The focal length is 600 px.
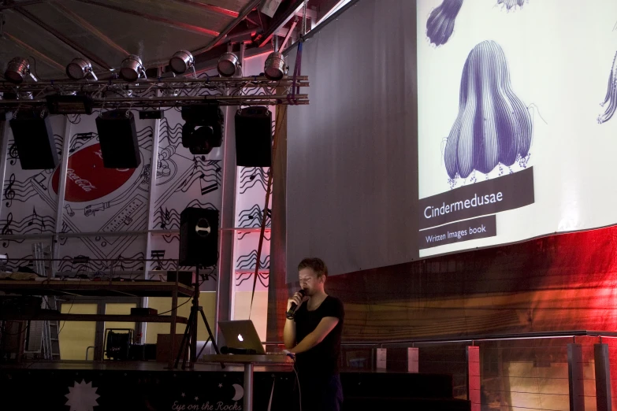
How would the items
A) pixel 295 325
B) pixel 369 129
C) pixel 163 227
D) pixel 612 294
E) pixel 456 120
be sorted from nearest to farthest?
pixel 295 325 < pixel 612 294 < pixel 456 120 < pixel 369 129 < pixel 163 227

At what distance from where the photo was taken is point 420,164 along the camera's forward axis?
19.6 feet

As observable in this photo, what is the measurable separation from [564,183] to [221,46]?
8.76 meters

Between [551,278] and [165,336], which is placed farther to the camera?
[165,336]

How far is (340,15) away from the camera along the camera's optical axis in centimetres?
793

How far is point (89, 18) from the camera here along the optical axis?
852cm

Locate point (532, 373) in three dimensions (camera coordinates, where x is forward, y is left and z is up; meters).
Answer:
(4.86, -1.83, -1.37)

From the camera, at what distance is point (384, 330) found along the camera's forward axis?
6852mm

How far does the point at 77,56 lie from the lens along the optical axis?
9430mm

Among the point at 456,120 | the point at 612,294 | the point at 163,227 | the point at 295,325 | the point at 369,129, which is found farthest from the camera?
the point at 163,227

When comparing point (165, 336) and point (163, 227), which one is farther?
point (163, 227)

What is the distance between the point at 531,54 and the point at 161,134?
8.21 meters

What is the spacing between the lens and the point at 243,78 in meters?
7.31

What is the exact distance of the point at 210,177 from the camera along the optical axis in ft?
36.2

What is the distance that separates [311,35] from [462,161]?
4068 millimetres

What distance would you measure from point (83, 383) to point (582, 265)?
13.6 ft

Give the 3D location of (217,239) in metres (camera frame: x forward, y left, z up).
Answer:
(6.01, 0.92, -0.35)

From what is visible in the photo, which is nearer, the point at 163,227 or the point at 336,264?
the point at 336,264

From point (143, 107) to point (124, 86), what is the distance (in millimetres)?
395

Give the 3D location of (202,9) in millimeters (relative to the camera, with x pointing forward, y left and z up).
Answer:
(8477, 1515, 2789)

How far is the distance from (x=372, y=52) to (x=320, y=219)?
216cm

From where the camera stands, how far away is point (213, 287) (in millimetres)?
10664

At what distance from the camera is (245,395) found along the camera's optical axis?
3.42 m
